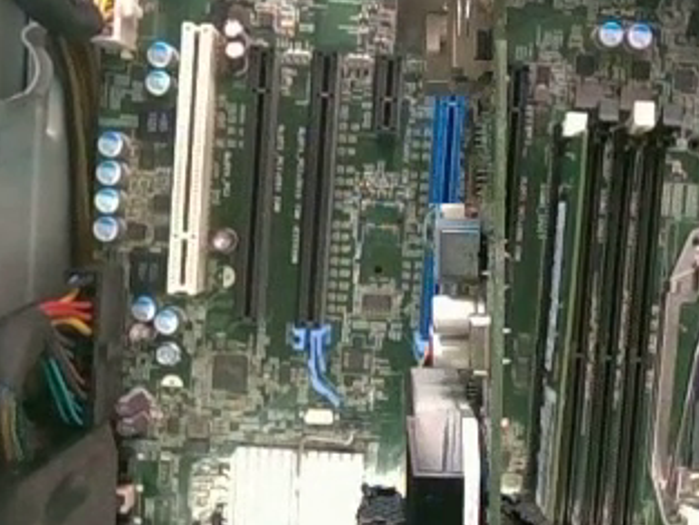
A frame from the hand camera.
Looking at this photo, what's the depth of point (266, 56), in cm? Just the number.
28.6
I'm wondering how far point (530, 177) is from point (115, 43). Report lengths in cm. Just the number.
14.0
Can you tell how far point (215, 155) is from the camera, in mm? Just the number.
293
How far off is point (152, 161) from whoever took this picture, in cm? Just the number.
29.4
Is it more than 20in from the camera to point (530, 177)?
no
